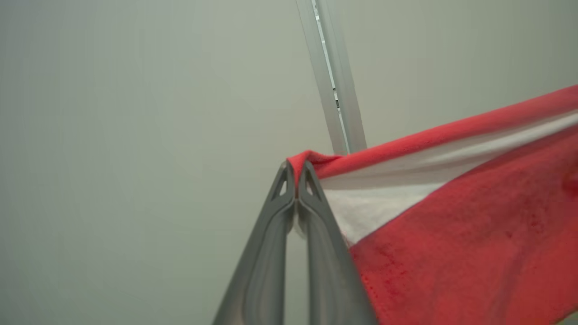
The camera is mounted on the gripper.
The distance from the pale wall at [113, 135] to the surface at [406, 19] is 60 cm.
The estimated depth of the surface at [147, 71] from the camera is 38 cm.
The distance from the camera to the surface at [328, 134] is 45 cm.
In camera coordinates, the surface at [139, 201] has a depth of 40 cm.
